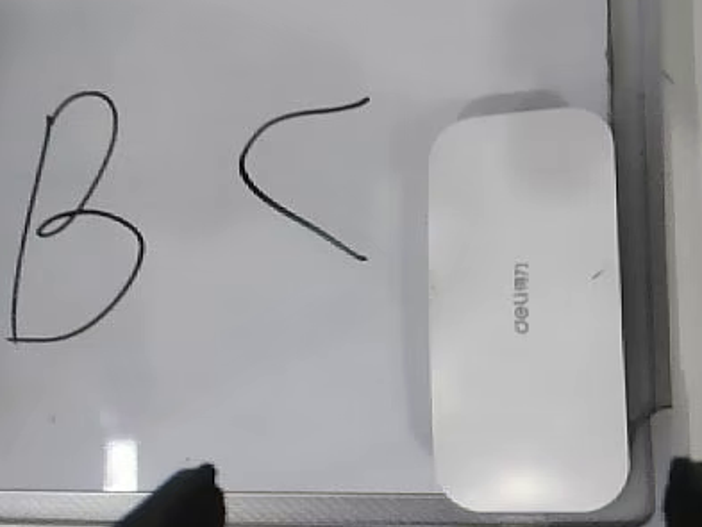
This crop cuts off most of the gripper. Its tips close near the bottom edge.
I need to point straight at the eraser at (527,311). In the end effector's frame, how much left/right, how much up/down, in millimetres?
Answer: right: 31 millimetres and down: 34 millimetres
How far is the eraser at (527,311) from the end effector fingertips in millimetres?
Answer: 161 millimetres
